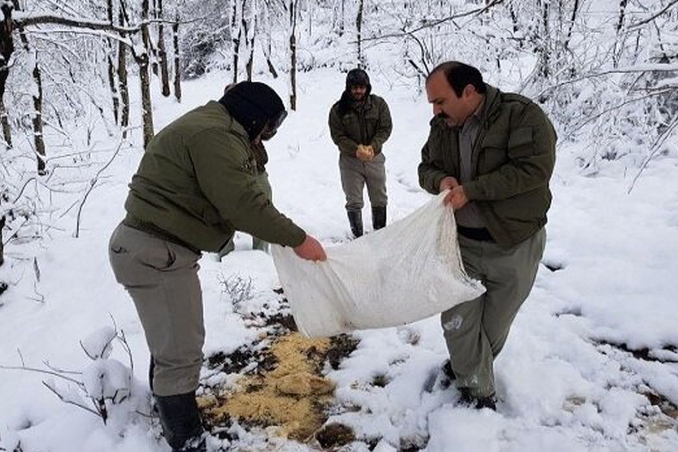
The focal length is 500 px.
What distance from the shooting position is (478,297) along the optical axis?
2.53 meters

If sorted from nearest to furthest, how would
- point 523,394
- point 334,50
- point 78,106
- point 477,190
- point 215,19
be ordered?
point 477,190 < point 523,394 < point 78,106 < point 334,50 < point 215,19

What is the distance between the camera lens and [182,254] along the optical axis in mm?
2232

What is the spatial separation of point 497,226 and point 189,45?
2774 centimetres

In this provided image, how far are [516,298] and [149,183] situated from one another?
1846 millimetres

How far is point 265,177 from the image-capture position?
4.47 metres

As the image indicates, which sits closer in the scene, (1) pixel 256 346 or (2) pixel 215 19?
(1) pixel 256 346

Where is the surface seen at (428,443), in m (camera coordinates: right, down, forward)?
(0.45, 1.09, 2.45)

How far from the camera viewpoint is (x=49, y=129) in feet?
50.6

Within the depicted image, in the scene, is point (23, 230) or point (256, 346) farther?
point (23, 230)

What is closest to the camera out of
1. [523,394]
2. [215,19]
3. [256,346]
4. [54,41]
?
[523,394]

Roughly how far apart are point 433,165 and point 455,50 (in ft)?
41.0

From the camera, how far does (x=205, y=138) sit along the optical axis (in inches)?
79.7

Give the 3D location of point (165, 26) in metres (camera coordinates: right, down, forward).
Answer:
(-6.56, -7.54, 19.15)

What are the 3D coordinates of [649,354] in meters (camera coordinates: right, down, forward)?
(2.01, 0.83, 3.17)

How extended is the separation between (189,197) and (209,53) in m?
27.8

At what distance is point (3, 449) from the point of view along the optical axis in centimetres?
244

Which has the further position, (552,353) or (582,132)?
(582,132)

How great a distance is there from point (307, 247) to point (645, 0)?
441cm

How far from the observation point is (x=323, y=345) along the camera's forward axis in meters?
3.54

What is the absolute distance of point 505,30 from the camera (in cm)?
992

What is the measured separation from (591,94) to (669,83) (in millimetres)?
3699

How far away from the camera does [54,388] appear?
2.63 meters
